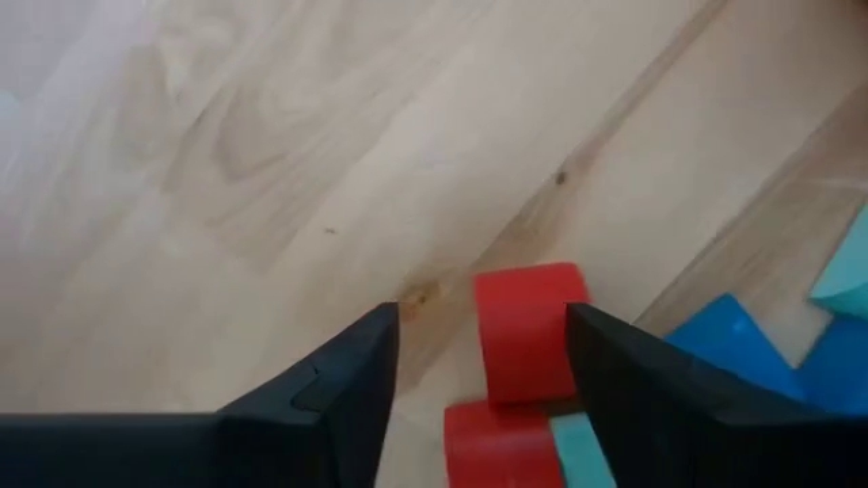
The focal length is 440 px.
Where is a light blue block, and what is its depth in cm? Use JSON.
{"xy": [583, 462], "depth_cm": 11.9}
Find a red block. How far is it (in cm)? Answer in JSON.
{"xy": [522, 296], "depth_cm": 11.7}
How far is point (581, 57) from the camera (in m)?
0.130
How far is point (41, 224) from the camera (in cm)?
13.7
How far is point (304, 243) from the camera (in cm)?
13.6
